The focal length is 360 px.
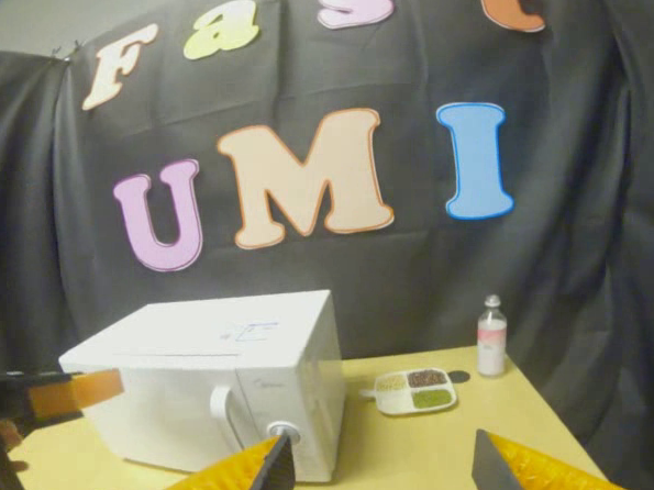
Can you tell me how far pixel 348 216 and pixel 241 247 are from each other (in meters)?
0.267

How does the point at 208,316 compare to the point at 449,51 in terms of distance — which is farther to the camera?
the point at 449,51

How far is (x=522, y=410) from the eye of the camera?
47.6 centimetres

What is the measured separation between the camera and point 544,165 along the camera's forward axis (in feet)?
2.304

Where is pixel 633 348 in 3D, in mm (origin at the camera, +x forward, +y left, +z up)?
(609, -776, -271)

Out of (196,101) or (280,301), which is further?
(196,101)

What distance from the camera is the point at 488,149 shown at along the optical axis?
71.8 cm

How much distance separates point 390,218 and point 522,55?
23.84 inches

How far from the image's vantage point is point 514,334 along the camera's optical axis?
0.772m

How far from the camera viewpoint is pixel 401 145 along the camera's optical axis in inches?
29.22

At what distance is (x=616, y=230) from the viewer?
692 mm

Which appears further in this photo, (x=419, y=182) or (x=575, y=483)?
(x=419, y=182)

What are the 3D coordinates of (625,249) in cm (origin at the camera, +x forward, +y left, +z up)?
(66.5, -75.2, 2.0)

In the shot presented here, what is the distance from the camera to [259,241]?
32.20 inches

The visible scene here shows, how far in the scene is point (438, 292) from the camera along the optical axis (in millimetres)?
789

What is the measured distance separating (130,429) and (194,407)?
176mm

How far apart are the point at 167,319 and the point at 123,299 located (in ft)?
1.408

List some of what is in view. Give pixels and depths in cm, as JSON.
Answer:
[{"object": "small bottle", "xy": [491, 335], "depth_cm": 61.8}, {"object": "microwave", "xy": [223, 379], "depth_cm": 37.7}]
